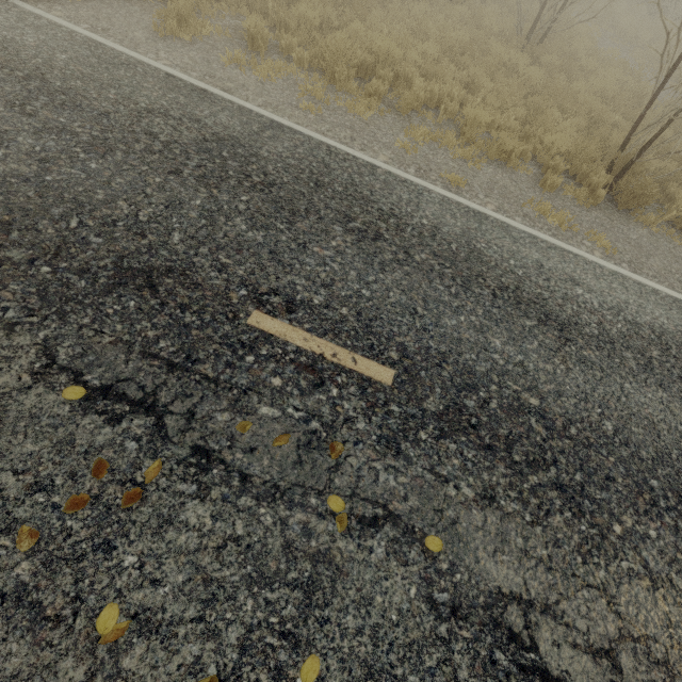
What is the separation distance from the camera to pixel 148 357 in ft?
9.41

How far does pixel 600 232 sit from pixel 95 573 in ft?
27.0

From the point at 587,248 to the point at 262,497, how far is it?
21.0 feet

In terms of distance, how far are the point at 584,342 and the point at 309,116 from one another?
5.57 meters

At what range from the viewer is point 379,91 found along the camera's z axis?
6.59 metres

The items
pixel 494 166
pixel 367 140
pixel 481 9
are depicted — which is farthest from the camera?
pixel 481 9

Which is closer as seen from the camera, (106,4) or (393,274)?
(393,274)

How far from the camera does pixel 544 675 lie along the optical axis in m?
2.40

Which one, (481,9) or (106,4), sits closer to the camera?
(106,4)

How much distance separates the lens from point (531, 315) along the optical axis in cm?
426

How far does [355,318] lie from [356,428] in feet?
3.86

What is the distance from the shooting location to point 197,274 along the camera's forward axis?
11.1 ft

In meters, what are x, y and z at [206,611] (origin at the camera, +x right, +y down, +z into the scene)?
(-0.86, 1.72, 2.17)

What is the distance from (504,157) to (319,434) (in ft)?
22.1

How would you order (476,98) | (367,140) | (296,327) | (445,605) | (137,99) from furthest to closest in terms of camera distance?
(476,98), (367,140), (137,99), (296,327), (445,605)

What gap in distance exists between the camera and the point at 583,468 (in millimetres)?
3285

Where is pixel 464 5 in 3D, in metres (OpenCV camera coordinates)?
(3.86, -10.50, 10.69)

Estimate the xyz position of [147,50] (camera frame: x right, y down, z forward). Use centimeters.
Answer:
(-327, -492, 577)

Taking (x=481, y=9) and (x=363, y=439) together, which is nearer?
(x=363, y=439)

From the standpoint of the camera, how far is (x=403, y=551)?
2576 mm

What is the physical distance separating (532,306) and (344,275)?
2478 mm

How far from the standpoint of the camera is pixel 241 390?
291 centimetres

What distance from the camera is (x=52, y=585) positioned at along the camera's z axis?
6.81 feet
